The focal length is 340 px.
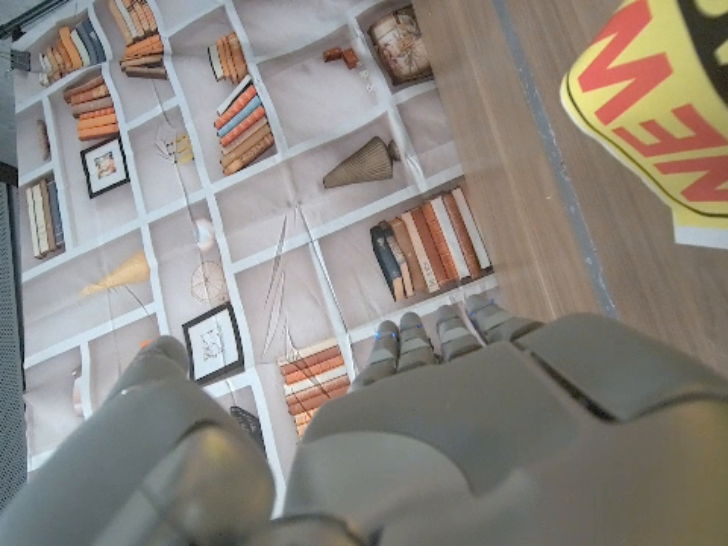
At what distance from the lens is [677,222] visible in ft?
0.533

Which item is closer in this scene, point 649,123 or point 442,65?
point 649,123

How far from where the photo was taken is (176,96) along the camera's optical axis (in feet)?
2.189

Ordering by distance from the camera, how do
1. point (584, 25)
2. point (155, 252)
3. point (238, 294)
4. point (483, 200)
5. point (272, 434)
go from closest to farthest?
point (584, 25) < point (483, 200) < point (272, 434) < point (238, 294) < point (155, 252)

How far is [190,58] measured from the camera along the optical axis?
0.679 meters

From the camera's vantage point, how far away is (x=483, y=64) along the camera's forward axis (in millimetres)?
350

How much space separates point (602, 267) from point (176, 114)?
73.3cm

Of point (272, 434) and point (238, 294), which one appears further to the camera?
point (238, 294)

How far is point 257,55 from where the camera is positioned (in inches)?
25.42

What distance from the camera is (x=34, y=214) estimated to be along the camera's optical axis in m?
0.682

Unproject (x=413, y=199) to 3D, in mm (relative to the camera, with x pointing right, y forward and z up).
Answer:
(79, 542, 108)

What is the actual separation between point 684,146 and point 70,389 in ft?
2.668

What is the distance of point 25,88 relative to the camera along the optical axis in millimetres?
760

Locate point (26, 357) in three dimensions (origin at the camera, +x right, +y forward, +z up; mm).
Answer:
(-619, 617, -143)

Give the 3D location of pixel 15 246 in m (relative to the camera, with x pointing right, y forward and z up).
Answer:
(-1.253, 1.219, 0.087)

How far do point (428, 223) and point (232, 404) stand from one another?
40.3 centimetres

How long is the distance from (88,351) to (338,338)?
1.496ft

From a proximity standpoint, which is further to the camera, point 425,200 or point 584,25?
point 425,200

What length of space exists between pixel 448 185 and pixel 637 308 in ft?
1.184

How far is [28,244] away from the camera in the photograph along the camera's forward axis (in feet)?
2.196

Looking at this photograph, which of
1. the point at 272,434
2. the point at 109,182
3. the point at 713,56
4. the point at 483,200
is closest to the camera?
the point at 713,56

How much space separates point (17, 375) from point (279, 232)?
118.4cm

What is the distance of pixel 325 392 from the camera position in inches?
19.92
